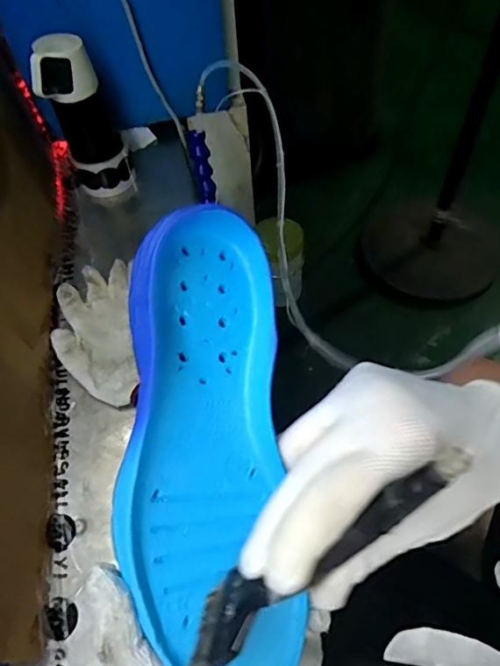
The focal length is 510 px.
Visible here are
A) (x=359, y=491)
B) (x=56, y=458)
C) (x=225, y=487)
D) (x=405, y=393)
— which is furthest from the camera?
(x=56, y=458)

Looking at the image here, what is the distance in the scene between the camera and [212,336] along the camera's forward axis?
0.29 meters

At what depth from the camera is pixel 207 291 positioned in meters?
0.30

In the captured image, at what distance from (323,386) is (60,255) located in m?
0.88

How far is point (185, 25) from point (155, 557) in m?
0.69

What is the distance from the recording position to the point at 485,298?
4.685ft

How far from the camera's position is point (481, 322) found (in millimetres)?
1442

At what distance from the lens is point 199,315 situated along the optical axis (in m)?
0.29

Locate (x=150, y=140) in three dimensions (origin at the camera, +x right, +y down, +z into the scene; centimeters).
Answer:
(-15.7, -30.4, 80.2)

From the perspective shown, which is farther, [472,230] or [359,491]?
[472,230]

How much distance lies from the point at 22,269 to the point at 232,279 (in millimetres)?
359

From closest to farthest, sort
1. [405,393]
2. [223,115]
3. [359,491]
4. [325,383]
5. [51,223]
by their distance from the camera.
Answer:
[359,491], [405,393], [51,223], [223,115], [325,383]

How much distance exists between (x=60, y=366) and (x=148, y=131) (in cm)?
41.6

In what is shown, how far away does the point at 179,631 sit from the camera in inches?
9.69

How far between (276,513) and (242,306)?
13.2 centimetres

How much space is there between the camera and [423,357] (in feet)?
4.70

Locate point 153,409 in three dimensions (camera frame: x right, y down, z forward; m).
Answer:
(-0.051, 0.041, 0.269)

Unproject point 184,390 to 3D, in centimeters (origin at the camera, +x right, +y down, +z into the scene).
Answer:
(-3.6, 3.2, 27.9)

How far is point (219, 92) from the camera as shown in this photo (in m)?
0.76

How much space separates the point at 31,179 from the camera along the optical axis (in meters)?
0.66

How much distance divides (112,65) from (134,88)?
0.04 meters

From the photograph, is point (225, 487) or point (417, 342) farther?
point (417, 342)

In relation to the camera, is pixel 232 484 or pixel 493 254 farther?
pixel 493 254
